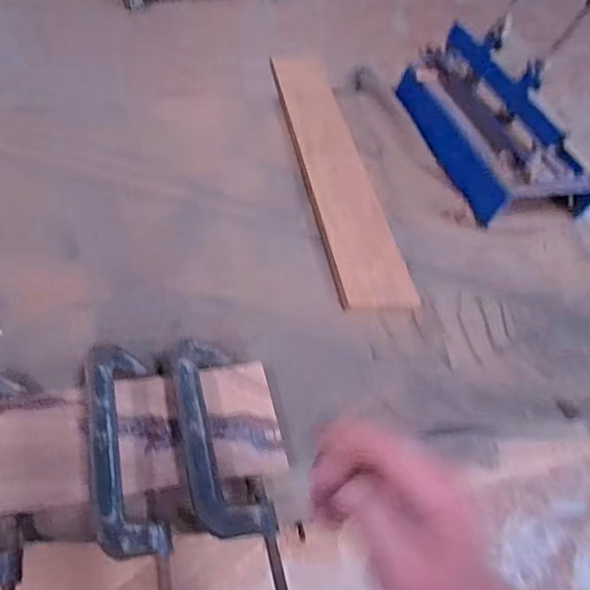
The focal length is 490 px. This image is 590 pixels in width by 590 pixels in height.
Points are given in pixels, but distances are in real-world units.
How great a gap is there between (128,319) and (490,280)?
0.607 m

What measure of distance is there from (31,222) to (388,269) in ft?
1.983

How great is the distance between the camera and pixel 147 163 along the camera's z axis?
87.1 centimetres

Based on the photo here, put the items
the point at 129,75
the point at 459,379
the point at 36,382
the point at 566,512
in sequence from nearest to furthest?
the point at 36,382 < the point at 459,379 < the point at 566,512 < the point at 129,75

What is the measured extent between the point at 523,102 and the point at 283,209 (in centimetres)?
44.6

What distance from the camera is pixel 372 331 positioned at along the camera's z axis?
798mm

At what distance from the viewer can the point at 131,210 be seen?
814 millimetres

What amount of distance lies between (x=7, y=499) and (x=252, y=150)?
75.3 centimetres

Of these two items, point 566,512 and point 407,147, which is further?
point 566,512

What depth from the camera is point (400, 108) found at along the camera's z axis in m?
1.134

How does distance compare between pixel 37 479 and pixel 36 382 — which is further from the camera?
pixel 36 382

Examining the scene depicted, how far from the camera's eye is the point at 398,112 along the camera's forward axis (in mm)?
1132

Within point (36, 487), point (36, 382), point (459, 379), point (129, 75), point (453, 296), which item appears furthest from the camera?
point (129, 75)

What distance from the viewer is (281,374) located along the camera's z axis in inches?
28.54

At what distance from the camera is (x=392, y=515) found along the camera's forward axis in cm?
26.1

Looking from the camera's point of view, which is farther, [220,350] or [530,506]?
[530,506]

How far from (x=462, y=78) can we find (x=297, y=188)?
1.398 ft

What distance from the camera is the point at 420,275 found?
35.41 inches

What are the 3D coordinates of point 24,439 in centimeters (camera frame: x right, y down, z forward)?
(-32.2, 17.2, 54.7)

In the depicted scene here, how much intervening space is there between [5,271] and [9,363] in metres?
0.161

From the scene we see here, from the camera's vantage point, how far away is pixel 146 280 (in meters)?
0.752

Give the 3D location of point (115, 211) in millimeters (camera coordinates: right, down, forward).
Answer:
(-313, -147, 806)

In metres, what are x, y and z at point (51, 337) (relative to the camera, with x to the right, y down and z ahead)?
(-0.353, 0.062, 0.665)
